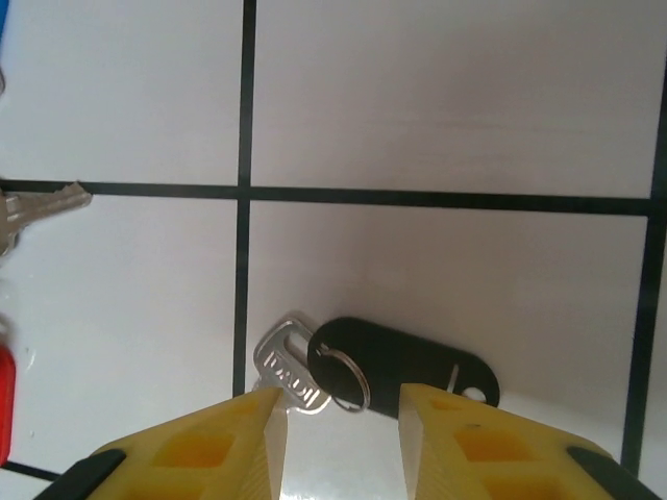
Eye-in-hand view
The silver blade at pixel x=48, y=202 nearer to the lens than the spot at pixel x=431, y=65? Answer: no
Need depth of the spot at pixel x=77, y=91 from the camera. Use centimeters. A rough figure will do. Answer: It's about 13 cm away.
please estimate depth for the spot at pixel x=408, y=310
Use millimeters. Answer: Roughly 105 mm.
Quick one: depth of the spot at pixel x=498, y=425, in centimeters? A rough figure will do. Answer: Its depth is about 7 cm.
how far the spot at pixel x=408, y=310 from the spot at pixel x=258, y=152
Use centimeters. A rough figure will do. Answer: roughly 6 cm
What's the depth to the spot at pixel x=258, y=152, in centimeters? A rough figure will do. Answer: Depth: 11 cm.
